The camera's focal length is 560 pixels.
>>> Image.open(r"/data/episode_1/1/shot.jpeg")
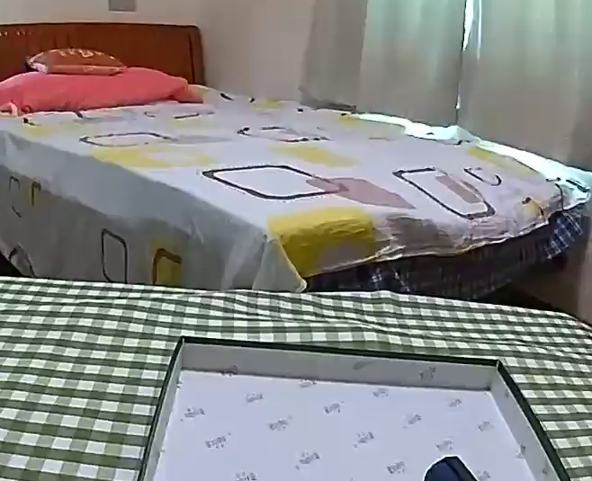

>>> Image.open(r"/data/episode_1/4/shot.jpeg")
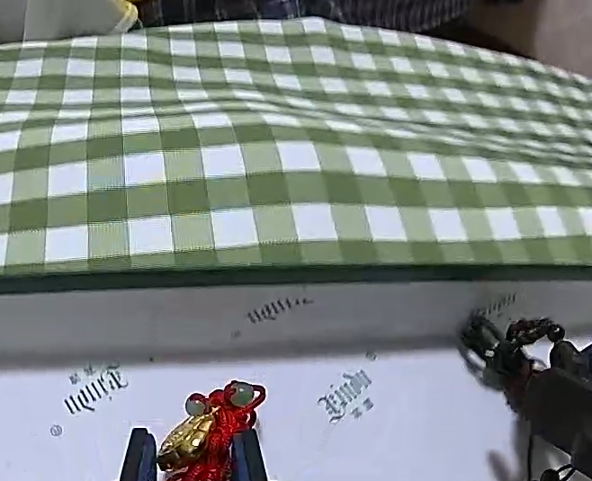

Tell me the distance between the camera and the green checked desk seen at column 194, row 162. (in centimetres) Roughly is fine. 20 cm
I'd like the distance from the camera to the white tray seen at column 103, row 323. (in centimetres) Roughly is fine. 14 cm
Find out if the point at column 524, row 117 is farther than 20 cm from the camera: yes
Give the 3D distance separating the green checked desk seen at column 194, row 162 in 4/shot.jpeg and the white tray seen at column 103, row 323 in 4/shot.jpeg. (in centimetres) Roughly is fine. 8 cm
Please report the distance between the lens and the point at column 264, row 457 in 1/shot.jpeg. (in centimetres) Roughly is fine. 41 cm
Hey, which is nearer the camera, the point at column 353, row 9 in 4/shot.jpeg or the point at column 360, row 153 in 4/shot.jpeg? the point at column 360, row 153 in 4/shot.jpeg
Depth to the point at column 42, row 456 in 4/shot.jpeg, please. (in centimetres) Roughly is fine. 12 cm
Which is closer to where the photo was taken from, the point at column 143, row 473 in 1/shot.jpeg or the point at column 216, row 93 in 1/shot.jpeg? the point at column 143, row 473 in 1/shot.jpeg
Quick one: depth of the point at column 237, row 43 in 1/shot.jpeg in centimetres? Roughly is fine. 279 cm
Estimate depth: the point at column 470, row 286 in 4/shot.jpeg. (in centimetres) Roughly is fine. 16 cm
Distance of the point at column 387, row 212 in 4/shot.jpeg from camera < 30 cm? yes
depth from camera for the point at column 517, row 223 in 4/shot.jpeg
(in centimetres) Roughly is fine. 22 cm
